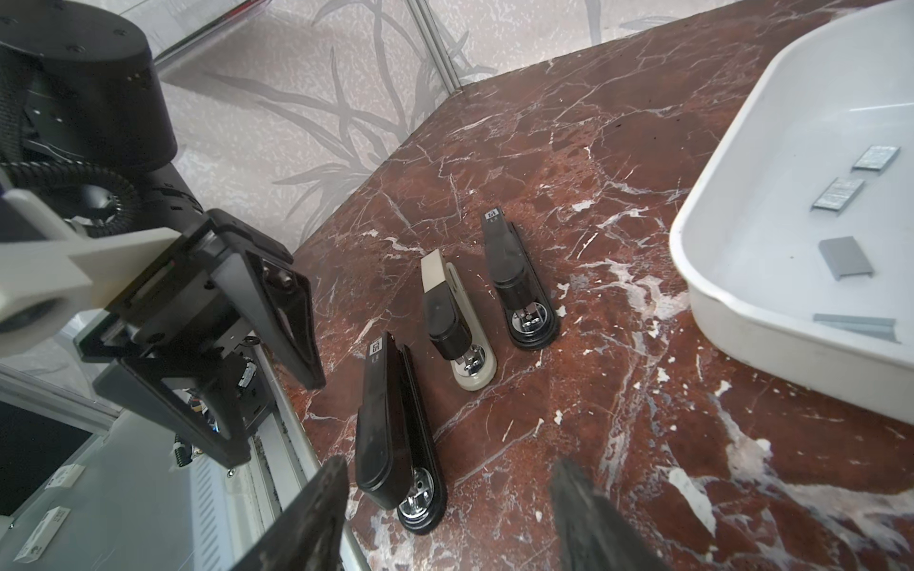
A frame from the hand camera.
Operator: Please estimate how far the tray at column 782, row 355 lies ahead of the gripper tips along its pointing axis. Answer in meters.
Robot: 0.055
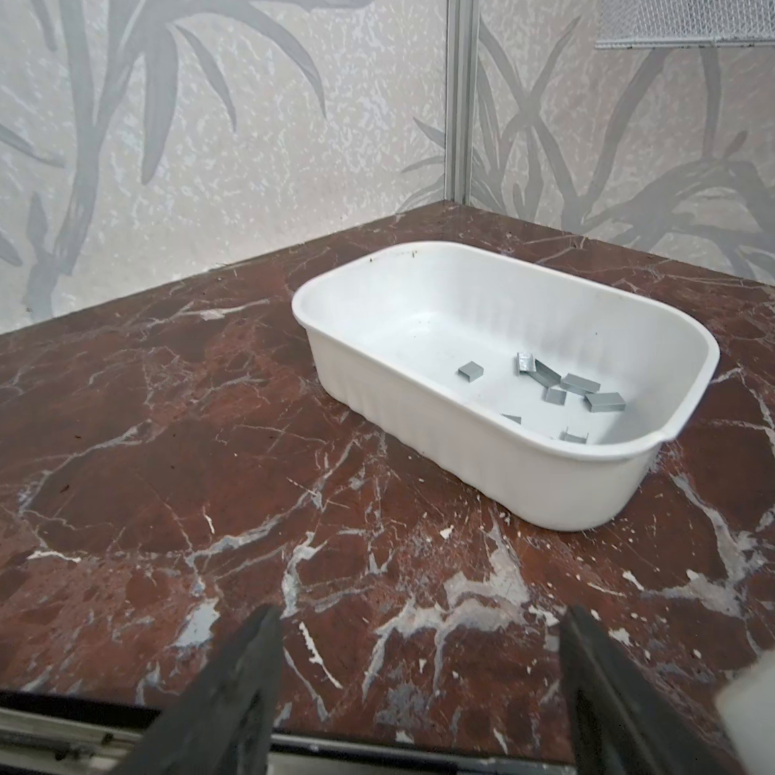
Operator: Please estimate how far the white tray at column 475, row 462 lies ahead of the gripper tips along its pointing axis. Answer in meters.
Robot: 0.124
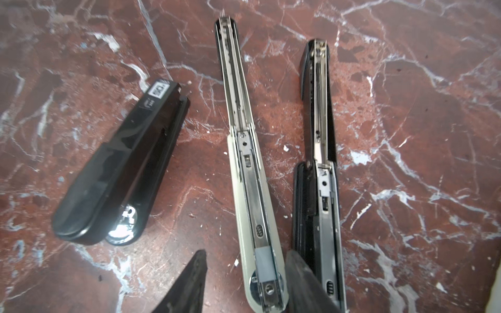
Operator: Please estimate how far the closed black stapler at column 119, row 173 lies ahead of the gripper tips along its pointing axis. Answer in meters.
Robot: 0.047
